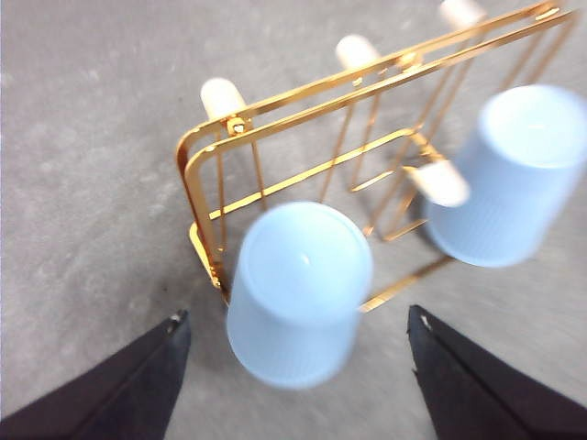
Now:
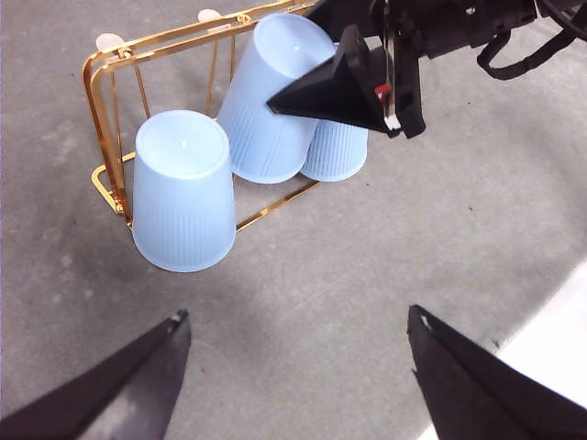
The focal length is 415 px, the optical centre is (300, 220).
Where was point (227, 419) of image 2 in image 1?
out of view
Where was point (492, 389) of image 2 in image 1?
on the gripper
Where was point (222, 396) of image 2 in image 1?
out of view
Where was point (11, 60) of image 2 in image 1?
[117, 80]
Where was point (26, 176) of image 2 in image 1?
[119, 226]
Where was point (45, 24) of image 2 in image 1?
[156, 37]
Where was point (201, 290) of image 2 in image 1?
[303, 398]
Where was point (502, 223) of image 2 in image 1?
out of view
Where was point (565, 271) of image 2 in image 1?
out of view
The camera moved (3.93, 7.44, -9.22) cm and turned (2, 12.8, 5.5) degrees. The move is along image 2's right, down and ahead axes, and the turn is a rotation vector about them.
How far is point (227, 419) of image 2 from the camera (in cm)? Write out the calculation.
Match in image 1: out of view, so can't triangulate
Depth: about 32.9 cm
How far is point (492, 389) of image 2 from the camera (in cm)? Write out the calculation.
Match in image 1: it moves with the camera, so can't triangulate
Depth: about 7.8 cm
